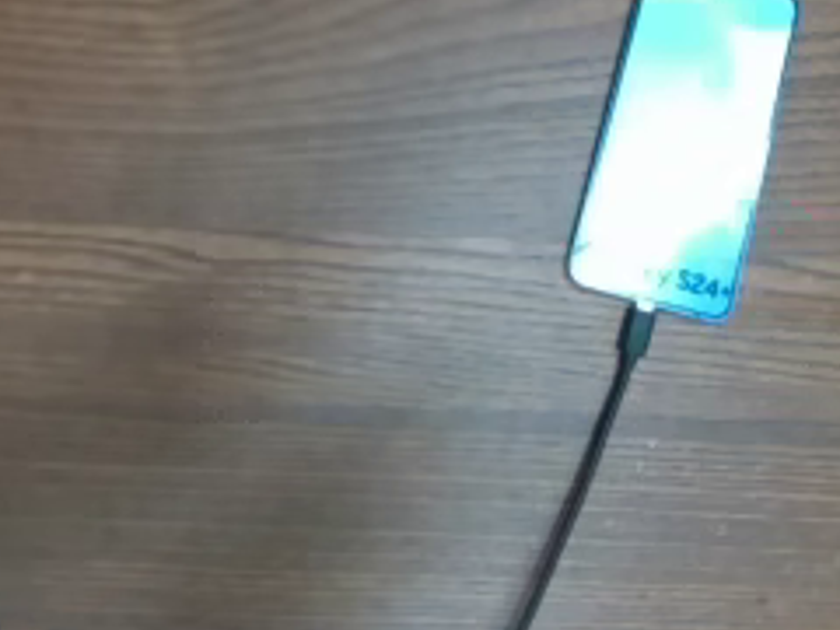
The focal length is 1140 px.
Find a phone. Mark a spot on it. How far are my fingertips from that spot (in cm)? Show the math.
Where the fingertips would meet: pixel (523, 561), depth ≈ 9.5 cm
Phone: pixel (659, 243), depth ≈ 50.4 cm
Forward = object depth - fingertip depth = 50.4 - 9.5 = 40.9 cm
Right of the fingertips ≈ 5.6 cm
Down from the fingertips ≈ 0.3 cm
Total distance = √(forward² + right² + down²) = √(40.9² + 5.6² + 0.3²) = 41.3 cm
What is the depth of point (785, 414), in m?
0.508
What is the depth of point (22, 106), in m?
0.481
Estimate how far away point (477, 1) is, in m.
0.519
